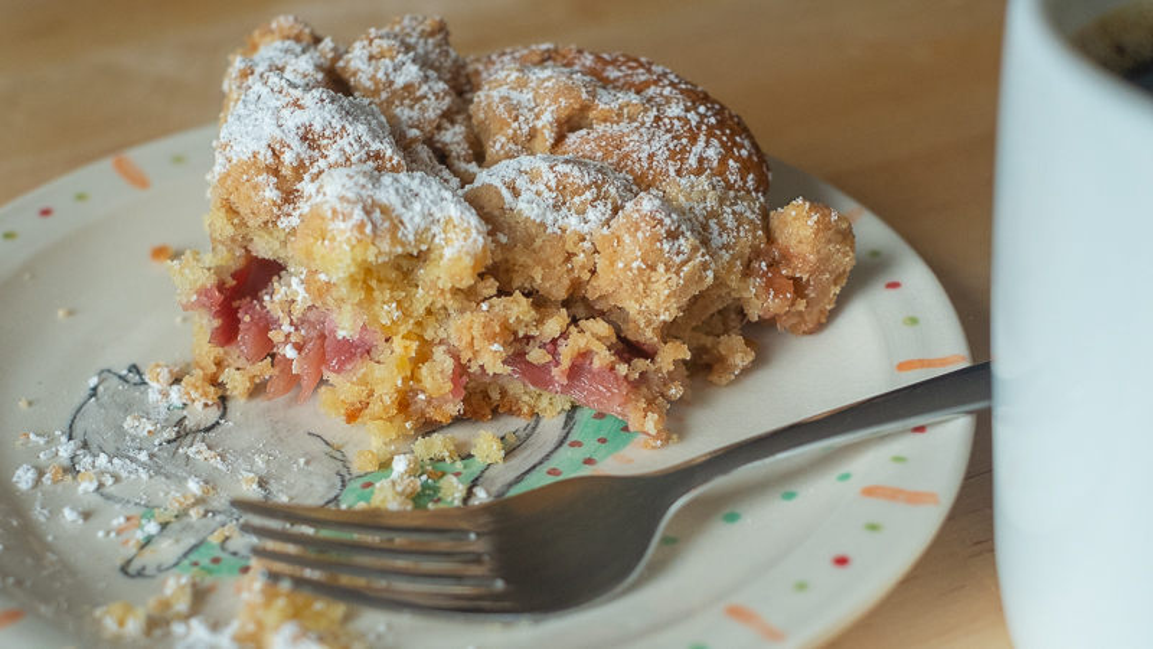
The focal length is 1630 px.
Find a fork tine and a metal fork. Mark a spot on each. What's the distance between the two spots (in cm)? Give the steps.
Fork tine: at (371, 519), depth ≈ 27.0 cm
Metal fork: at (551, 524), depth ≈ 26.9 cm
Difference in the image plane ≈ 3.0 cm
Depth difference = 27.0 - 26.9 = 0.1 cm
Total distance = √(difference in the image plane² + depth difference²) = √(3.0² + 0.1²) = 3.0 cm
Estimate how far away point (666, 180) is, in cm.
31.7
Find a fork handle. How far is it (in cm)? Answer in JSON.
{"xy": [848, 424], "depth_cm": 27.5}
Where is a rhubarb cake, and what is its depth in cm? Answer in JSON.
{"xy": [489, 235], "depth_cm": 29.8}
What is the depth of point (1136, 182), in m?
0.21
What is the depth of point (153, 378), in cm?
32.1
